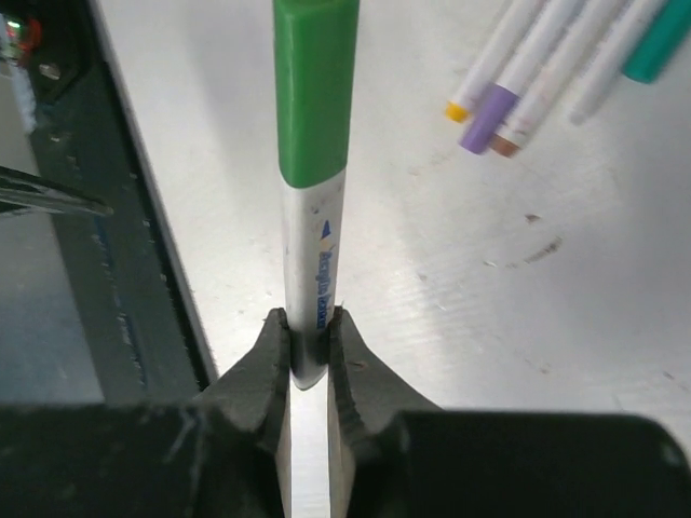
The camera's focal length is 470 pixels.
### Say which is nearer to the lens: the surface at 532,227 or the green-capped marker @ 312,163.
green-capped marker @ 312,163

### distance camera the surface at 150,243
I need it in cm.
35.6

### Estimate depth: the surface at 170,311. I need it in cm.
35.4

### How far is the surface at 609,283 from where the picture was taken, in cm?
20.8

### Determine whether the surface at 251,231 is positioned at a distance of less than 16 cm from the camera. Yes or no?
no

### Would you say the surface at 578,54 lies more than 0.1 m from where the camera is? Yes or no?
yes

